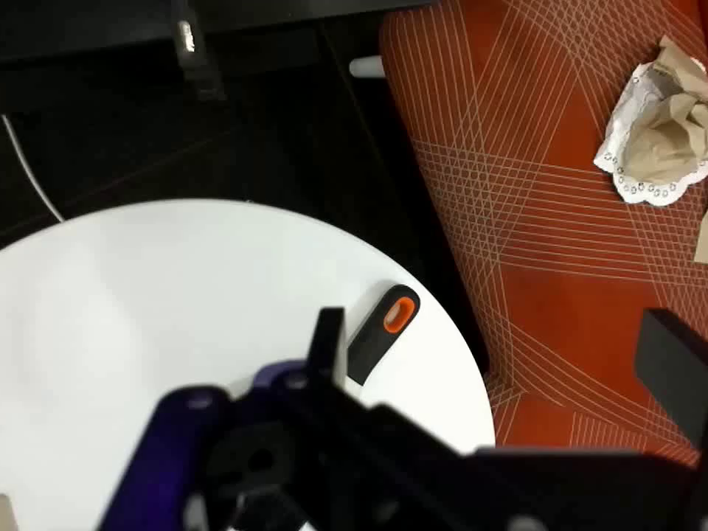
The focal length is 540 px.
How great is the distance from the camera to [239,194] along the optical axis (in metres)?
1.226

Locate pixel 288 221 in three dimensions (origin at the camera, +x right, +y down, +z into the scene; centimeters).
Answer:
(-5.9, -4.0, 49.6)

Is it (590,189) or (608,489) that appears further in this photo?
(590,189)

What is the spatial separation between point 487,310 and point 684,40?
1.836 feet

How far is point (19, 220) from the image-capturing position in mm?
1108

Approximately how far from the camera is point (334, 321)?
5.71 inches

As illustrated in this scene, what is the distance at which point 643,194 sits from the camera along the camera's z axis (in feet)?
2.937

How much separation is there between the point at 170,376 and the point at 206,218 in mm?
148

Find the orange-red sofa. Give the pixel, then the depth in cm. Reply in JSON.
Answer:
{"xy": [546, 310], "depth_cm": 92.8}

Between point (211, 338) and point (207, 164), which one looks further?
point (207, 164)

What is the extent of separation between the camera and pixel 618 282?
0.940m

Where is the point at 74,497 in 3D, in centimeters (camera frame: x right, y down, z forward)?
(-25.2, 21.0, 50.5)

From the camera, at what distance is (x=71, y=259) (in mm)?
465

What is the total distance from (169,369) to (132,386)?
34 mm

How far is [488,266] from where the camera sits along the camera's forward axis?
3.028 ft

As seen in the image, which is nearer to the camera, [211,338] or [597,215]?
[211,338]

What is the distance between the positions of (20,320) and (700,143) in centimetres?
89.4

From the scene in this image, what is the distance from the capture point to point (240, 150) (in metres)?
1.211
